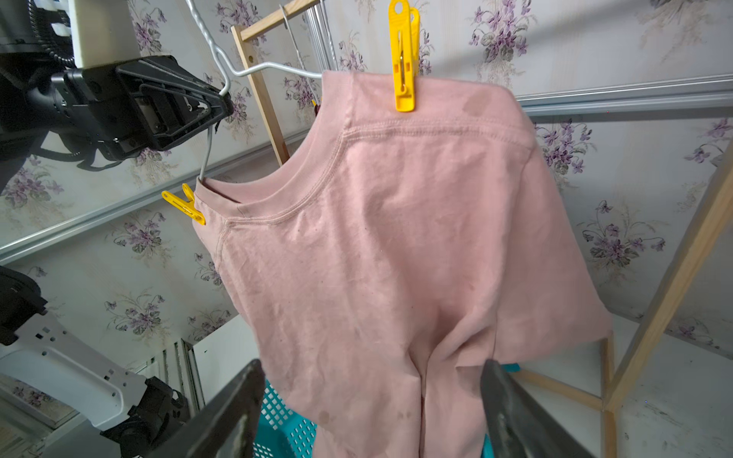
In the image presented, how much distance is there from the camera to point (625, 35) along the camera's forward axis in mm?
375

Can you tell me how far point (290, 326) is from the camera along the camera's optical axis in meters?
0.295

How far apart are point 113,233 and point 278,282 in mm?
612

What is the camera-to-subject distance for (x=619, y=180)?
0.453 m

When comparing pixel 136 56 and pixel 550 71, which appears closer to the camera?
pixel 136 56

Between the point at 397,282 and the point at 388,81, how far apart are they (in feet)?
0.509

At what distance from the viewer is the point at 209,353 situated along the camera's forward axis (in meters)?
0.679

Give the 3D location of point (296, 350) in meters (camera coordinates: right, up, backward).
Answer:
(-0.085, -0.134, -0.301)

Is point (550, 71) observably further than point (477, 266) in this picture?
Yes

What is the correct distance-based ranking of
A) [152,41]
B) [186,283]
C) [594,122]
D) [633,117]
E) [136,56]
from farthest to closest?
[186,283] > [152,41] > [594,122] > [633,117] > [136,56]

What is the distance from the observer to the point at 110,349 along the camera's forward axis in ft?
2.162

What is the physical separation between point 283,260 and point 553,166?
21.41 inches

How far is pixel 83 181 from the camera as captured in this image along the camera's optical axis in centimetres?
55.8

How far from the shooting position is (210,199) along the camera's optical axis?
27.9cm

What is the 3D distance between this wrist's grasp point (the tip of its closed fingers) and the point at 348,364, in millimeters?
219

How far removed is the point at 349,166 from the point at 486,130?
10.4cm

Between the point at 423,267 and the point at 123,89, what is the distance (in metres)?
0.285

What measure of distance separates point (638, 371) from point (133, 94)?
1.981ft

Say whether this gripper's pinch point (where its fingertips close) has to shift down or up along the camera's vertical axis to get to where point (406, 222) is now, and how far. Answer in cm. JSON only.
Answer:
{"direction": "up", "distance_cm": 5.5}

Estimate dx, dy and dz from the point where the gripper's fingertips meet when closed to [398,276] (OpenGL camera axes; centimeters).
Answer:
(2.6, 0.9, -14.1)

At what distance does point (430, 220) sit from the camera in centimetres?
21.8

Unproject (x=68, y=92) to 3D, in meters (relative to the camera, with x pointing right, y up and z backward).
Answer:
(-0.220, 0.092, -0.188)

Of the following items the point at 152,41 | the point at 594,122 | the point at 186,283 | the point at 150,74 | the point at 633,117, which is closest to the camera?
the point at 150,74

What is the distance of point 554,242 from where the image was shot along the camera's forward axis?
0.686 feet

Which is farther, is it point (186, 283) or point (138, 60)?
point (186, 283)

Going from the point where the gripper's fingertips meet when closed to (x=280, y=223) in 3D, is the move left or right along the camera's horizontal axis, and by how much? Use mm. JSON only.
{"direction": "left", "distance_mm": 88}

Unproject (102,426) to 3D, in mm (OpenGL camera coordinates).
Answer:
(-420, -293, -404)
